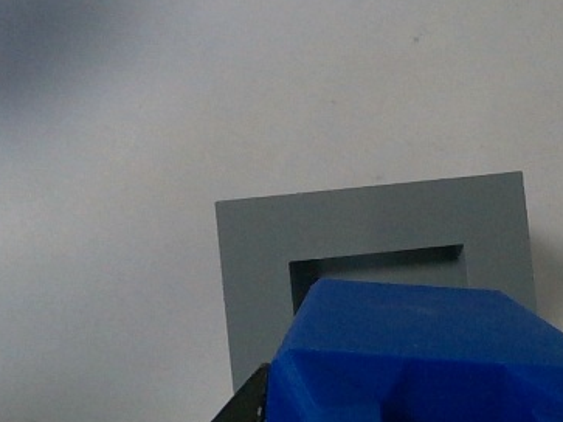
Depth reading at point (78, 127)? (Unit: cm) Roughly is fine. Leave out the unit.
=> 27
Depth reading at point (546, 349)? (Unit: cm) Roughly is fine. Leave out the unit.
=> 8
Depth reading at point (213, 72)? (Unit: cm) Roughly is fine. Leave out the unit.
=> 27
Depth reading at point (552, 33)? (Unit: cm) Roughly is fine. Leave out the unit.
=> 25
